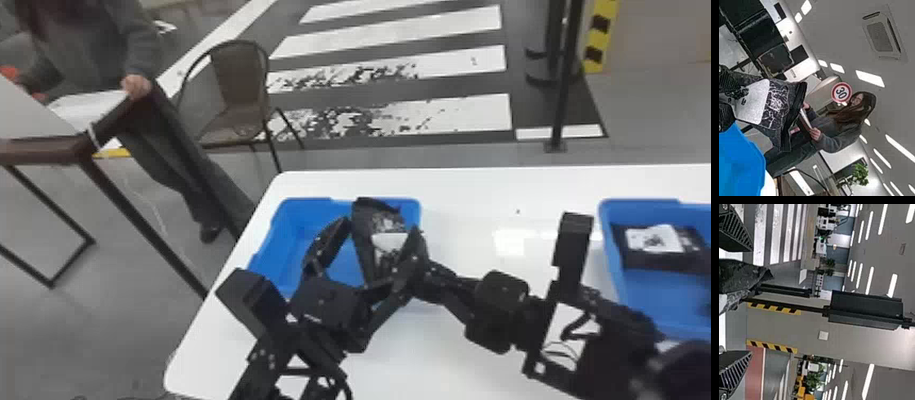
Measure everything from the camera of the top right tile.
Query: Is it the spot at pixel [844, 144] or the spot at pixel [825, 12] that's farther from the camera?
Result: the spot at pixel [825, 12]
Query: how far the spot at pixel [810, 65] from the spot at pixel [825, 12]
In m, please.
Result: 3.36 meters
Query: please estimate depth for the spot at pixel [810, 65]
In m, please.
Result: 7.90 meters
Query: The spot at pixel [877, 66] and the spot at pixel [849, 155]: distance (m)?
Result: 5.54 meters
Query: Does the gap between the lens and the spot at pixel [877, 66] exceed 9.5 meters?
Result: no
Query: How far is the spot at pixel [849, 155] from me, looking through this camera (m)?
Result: 8.39 meters
